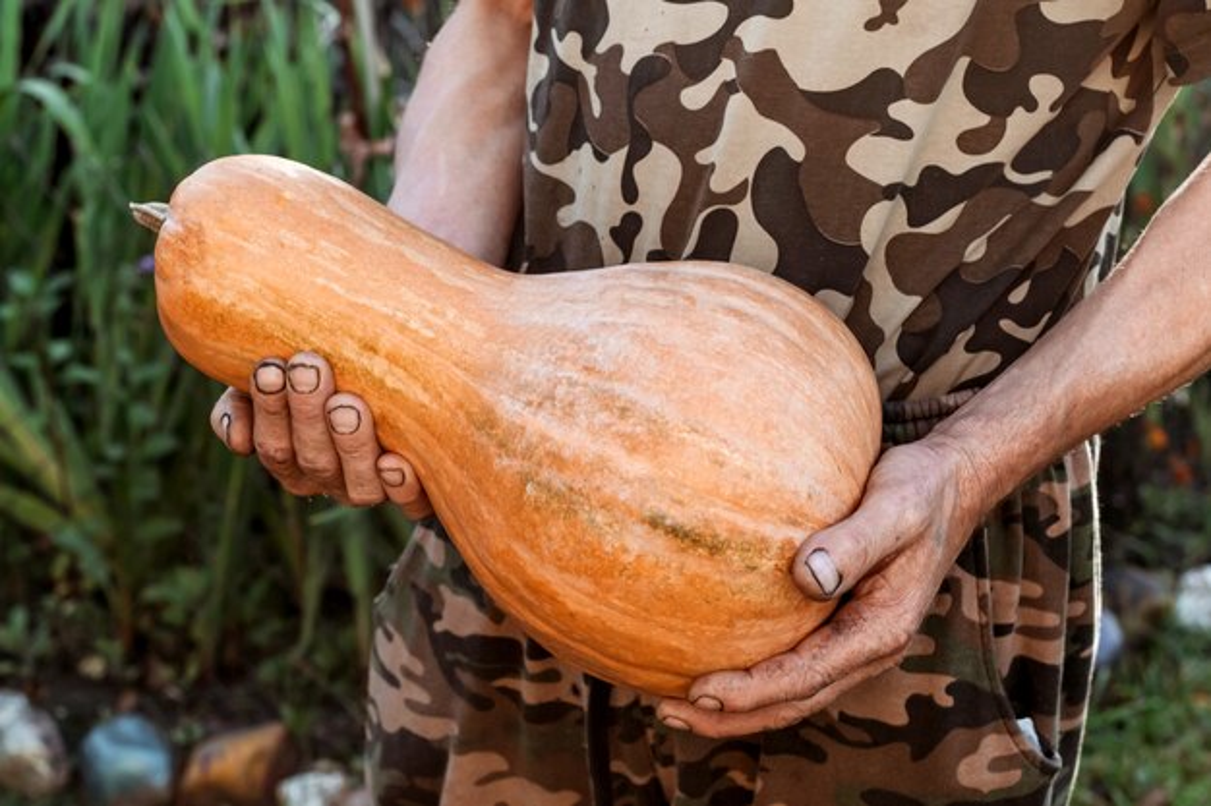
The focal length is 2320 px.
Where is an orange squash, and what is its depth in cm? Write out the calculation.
Position in the image: (552, 412)
Edges: (140, 209), (807, 534)
Span in pixels = sqrt((807 - 140)^2 + (534 - 209)^2) = 742 px
Real span ≈ 34.0 cm
Depth = focal length * real span / span in pixels = 2320 * 34.0 / 742 = 106.3 cm
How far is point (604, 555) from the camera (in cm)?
103.5
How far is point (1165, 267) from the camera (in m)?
1.088
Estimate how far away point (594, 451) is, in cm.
103.9
